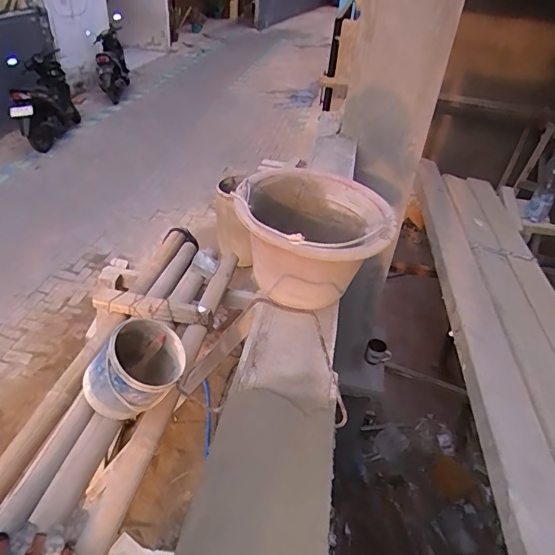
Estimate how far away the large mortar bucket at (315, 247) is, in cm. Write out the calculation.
Opposite edges: (238, 218), (396, 218)
Physical size: about 25.8 cm
Size in the image = 396 - 238 = 158 px
Focal length: about 440 px
Depth = focal length * physical size / size in the image = 440 * 25.8 / 158 = 71.8 cm
